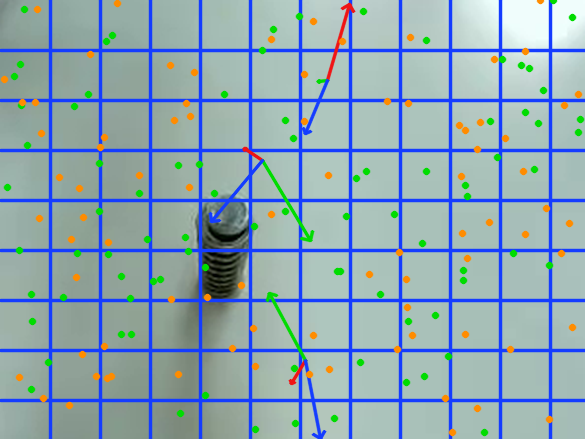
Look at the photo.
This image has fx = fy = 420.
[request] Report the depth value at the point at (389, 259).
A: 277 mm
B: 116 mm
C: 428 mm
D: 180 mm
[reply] D
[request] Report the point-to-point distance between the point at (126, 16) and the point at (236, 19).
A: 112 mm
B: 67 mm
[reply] B
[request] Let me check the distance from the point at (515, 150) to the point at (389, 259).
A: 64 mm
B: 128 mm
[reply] B
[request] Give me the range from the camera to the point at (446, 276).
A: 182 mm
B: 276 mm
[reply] A
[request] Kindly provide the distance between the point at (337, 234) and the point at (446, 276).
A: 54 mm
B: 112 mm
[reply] A
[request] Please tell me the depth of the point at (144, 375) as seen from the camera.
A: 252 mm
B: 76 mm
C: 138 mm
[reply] C
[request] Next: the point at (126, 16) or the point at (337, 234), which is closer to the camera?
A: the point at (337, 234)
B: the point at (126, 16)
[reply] A
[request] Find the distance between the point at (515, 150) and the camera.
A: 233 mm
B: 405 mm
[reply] A
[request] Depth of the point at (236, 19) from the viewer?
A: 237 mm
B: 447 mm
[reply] A
